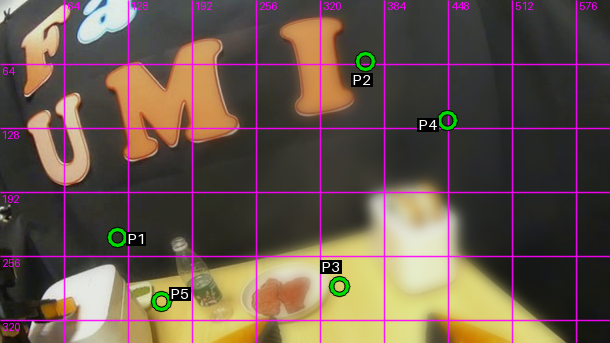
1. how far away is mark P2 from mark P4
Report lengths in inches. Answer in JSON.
{"result_in": 12.7}
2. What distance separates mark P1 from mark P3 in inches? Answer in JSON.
{"result_in": 29.2}
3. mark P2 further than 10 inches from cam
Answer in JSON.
{"result": true}
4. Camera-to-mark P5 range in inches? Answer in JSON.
{"result_in": 27.3}
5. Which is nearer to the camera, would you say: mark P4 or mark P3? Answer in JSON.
{"result": "mark P3"}
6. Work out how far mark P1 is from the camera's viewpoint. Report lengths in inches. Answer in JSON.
{"result_in": 33.3}
